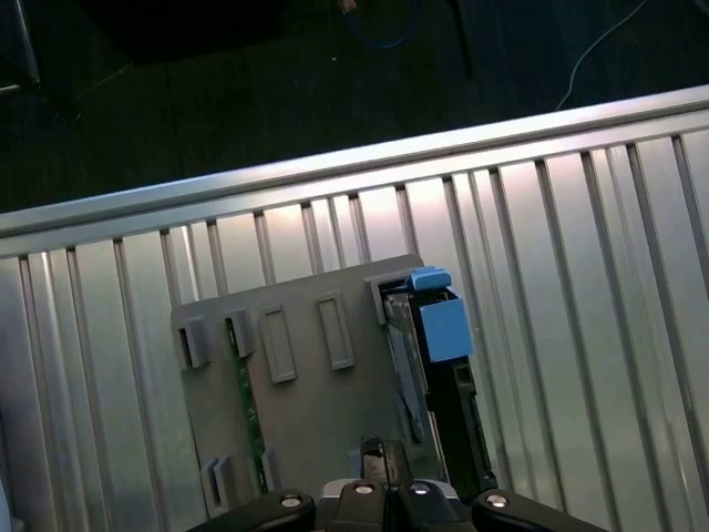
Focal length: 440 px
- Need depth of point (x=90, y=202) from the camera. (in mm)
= 361
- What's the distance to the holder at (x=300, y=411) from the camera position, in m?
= 0.344
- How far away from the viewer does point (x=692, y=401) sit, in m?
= 0.355
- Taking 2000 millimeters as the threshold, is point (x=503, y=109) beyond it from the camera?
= No.
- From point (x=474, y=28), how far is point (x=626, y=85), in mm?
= 459
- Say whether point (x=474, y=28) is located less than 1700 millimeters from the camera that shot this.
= Yes.
